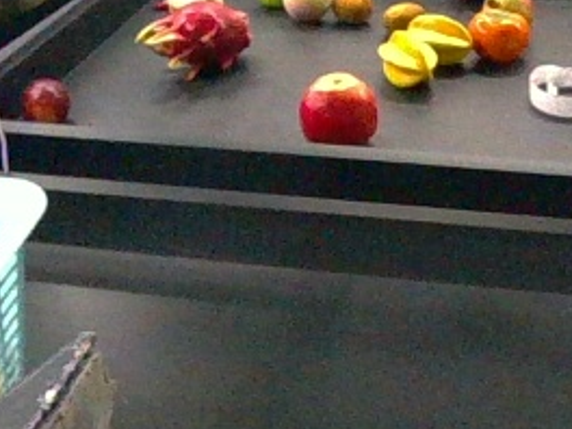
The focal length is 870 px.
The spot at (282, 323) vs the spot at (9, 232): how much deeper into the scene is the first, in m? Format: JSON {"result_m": 0.202}
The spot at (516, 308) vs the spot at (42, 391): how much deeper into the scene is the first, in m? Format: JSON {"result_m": 0.684}
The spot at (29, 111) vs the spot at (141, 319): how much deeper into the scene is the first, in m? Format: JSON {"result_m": 0.321}
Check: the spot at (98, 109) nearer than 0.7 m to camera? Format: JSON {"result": false}
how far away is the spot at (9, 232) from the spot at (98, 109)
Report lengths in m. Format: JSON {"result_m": 0.622}
